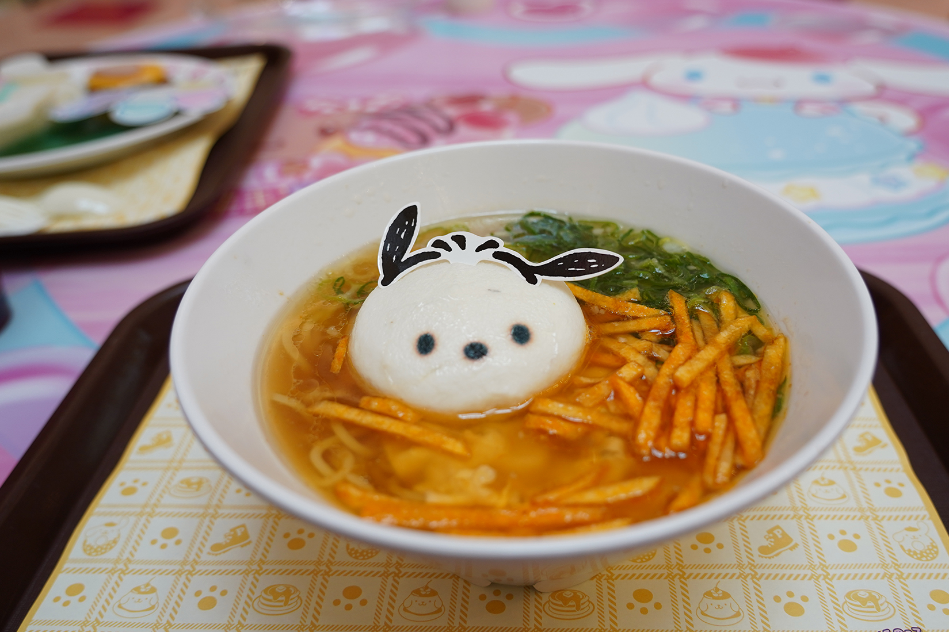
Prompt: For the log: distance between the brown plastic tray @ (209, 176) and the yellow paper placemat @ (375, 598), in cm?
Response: The 3D distance between the brown plastic tray @ (209, 176) and the yellow paper placemat @ (375, 598) comes to 30 centimetres.

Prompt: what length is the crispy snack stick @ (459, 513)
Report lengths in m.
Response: Taking its longest dimension, the crispy snack stick @ (459, 513) measures about 0.08 metres.

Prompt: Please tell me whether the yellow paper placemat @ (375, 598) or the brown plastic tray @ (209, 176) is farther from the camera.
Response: For the yellow paper placemat @ (375, 598) versus the brown plastic tray @ (209, 176), the deeper object is the brown plastic tray.

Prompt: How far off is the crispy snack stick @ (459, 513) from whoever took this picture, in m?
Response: From the lens, the crispy snack stick @ (459, 513) is about 0.25 metres away.

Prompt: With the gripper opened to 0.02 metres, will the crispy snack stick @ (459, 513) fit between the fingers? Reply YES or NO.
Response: YES

